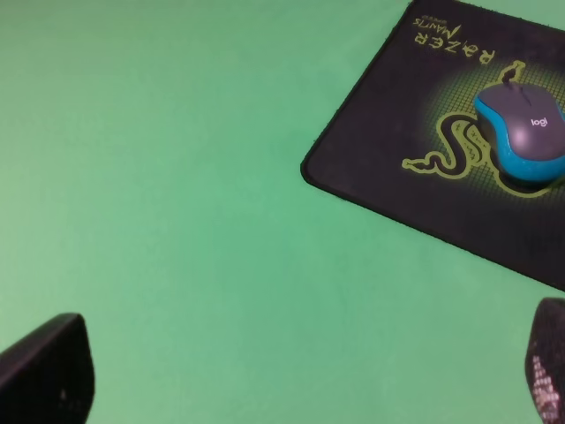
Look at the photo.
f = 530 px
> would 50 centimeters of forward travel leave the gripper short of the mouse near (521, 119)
No
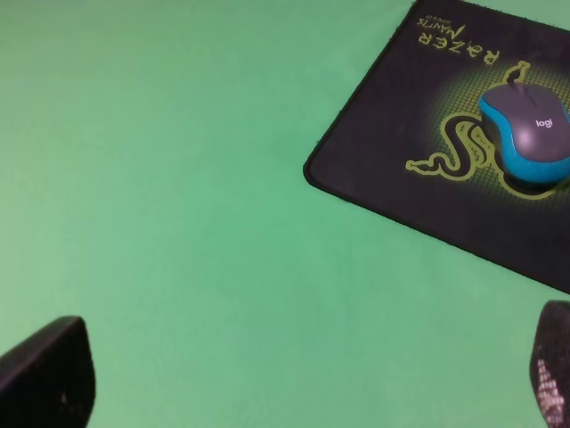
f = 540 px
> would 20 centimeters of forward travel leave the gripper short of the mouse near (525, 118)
Yes
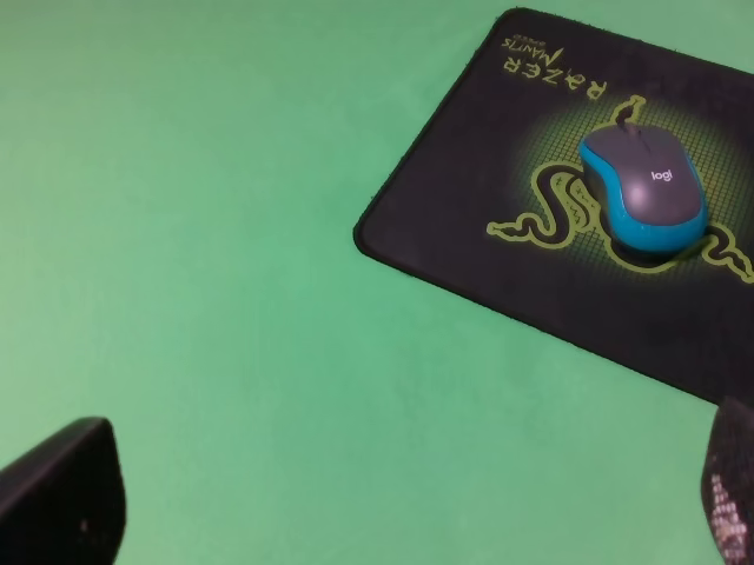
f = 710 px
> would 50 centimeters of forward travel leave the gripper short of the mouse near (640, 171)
No
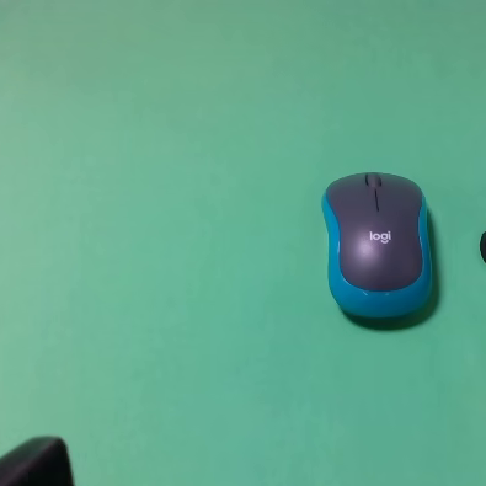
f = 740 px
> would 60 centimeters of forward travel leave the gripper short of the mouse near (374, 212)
No
